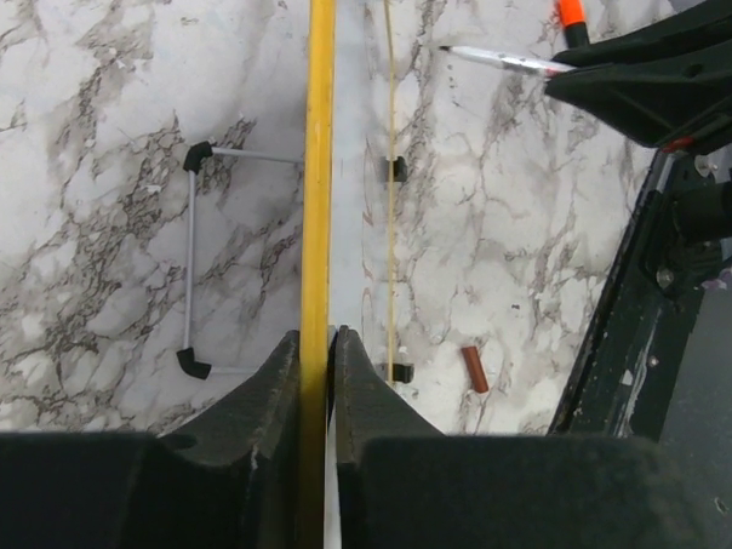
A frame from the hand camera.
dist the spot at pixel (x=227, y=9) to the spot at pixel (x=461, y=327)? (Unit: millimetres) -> around 313 mm
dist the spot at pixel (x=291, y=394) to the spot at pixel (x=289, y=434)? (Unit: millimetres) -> around 8 mm
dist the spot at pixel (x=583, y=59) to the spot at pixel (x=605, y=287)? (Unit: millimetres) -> around 301 mm
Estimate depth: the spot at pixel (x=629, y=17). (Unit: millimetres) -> around 651 mm
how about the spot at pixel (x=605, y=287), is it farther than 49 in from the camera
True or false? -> false
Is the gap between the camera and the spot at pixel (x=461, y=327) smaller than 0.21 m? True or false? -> false
